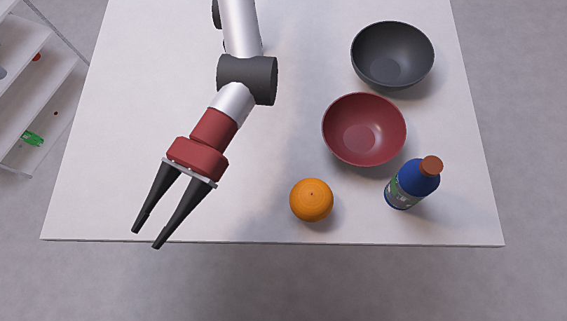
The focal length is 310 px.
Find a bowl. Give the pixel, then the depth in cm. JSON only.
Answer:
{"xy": [391, 55], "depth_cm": 72.9}

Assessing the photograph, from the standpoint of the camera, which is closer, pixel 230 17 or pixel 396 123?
pixel 230 17

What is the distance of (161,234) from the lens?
0.376 m

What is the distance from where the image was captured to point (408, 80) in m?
0.691

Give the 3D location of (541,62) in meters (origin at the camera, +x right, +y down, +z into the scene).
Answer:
(1.456, -0.552, 1.790)

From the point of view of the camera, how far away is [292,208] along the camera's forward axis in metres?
0.567

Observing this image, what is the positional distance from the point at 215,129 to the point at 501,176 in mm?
1653

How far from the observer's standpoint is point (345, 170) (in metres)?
0.640

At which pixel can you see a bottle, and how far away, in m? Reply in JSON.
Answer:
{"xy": [413, 182], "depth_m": 0.488}

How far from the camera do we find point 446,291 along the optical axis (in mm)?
1396

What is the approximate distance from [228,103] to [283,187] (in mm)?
265

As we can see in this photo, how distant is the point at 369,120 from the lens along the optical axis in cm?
66.9

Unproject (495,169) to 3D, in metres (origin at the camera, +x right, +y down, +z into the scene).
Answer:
(1.063, 0.048, 1.582)

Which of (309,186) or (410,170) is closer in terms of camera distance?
(410,170)

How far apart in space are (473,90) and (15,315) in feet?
8.520

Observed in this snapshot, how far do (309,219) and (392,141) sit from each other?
0.236 meters

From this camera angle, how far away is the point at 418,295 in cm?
139.8

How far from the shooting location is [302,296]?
142.5 centimetres
